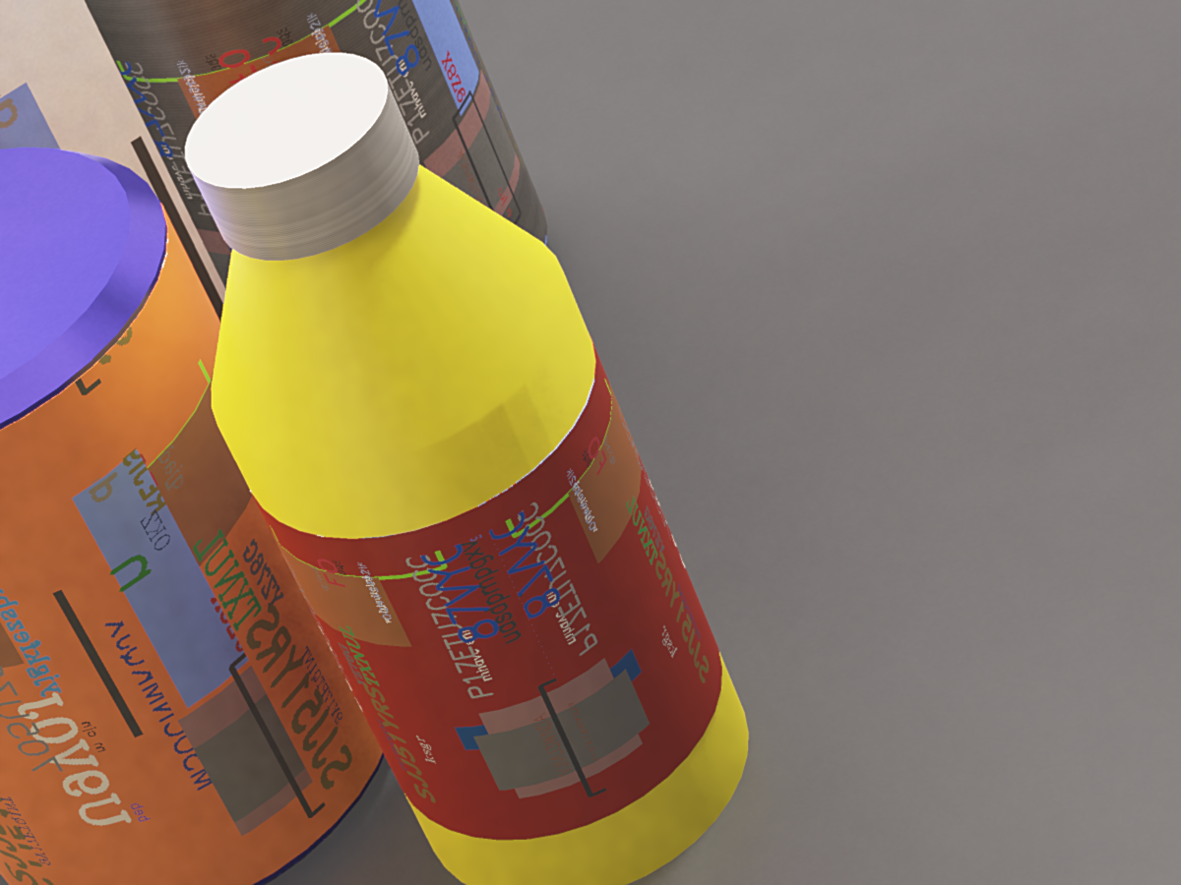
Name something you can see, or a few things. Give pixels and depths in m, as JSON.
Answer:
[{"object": "bottle", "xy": [458, 494], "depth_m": 0.502}]

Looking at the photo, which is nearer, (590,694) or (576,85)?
(590,694)

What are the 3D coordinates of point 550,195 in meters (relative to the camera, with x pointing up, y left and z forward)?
(0.049, 0.008, 0.701)

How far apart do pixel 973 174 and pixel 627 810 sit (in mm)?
171

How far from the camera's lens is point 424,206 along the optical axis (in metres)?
0.50

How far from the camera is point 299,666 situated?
1.848ft

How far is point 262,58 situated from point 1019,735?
0.18 meters

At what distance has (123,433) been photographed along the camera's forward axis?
523mm

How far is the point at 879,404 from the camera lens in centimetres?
62.1

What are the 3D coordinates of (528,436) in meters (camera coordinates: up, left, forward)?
(0.001, 0.009, 0.504)

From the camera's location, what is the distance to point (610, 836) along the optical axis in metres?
0.55

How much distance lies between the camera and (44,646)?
0.54 m

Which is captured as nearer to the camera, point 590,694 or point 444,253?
point 444,253

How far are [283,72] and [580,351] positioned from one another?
58 mm

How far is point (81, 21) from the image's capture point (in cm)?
59.8

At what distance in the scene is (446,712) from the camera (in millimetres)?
530

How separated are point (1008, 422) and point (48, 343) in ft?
0.58

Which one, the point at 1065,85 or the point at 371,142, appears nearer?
the point at 371,142
